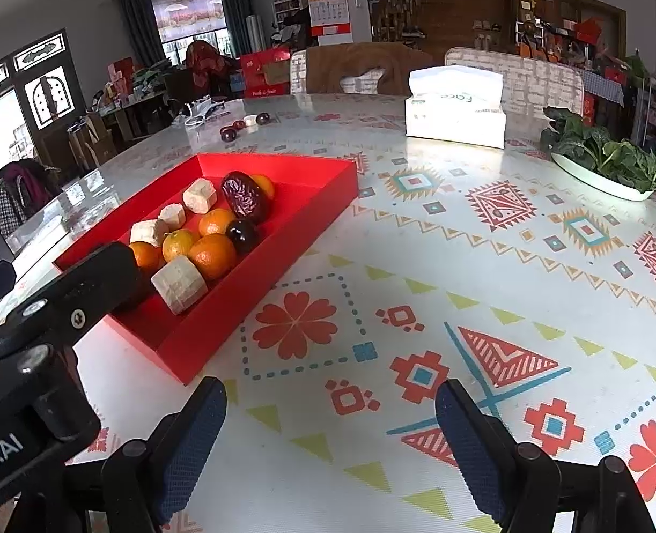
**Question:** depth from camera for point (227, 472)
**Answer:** 13.1 centimeters

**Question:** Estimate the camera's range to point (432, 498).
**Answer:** 11.1 centimeters

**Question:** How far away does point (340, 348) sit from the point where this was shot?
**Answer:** 18.1 centimeters

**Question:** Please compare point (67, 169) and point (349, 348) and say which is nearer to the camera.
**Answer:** Point (349, 348)

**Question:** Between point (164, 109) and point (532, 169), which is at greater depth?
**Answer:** Point (164, 109)

